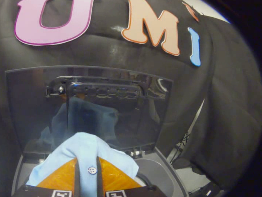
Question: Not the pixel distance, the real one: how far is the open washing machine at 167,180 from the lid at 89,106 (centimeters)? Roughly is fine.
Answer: ~28 cm

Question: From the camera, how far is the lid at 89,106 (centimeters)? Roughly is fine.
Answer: ~20 cm

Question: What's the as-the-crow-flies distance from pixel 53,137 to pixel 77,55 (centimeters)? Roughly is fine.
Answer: ~29 cm

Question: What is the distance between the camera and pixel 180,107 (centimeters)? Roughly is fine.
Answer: ~68 cm

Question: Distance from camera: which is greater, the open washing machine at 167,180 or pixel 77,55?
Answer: pixel 77,55

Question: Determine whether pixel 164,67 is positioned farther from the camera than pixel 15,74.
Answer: yes

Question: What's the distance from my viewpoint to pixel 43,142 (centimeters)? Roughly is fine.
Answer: ~18 cm

